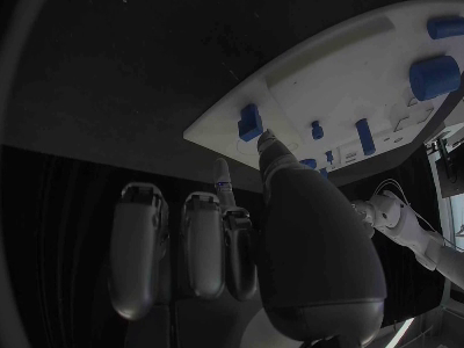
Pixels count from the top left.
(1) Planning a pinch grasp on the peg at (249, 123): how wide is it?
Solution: Around 0.022 metres across.
